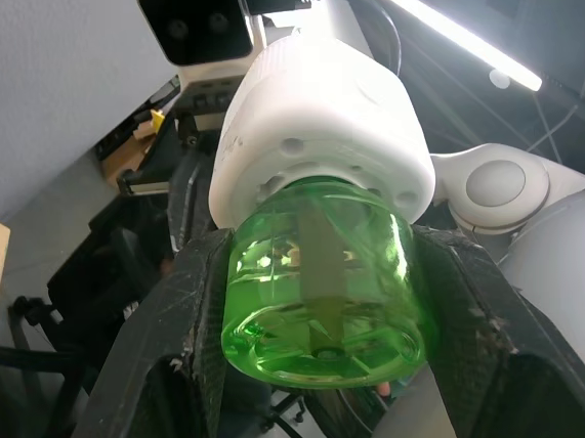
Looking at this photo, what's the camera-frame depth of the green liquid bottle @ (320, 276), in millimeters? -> About 75 millimeters.
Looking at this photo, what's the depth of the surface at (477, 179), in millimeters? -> About 299 millimeters.
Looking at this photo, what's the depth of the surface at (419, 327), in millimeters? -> About 75 millimeters.
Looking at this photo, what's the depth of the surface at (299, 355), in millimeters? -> About 84 millimeters.
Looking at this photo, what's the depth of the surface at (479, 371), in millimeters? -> About 65 millimeters.
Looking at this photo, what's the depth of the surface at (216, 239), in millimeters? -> About 88 millimeters.
